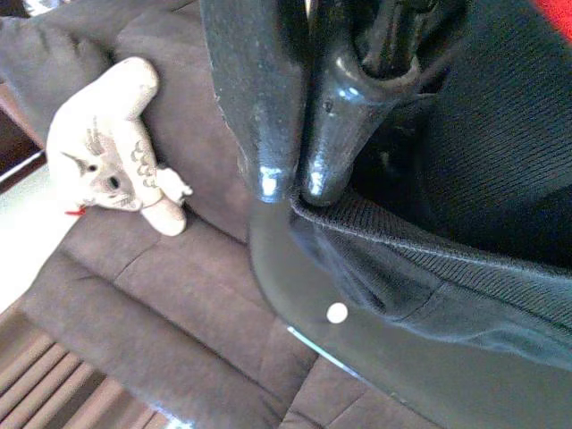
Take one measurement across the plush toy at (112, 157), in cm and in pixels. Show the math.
True size ≈ 21.4 cm
Edge pixels: (49, 176), (152, 146)
Apparent size = √((152 − 49)² + (176 − 146)²) = 107 px
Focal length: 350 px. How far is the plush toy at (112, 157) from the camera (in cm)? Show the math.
Distance = focal length × true size / apparent size = 350 × 21.4 / 107 = 70.0 cm
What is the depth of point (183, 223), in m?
0.896
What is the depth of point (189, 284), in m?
0.875
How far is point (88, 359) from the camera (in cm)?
86.5
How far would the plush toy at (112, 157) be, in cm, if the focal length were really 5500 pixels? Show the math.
Distance = focal length × true size / apparent size = 5500 × 21.4 / 107 = 1100.0 cm
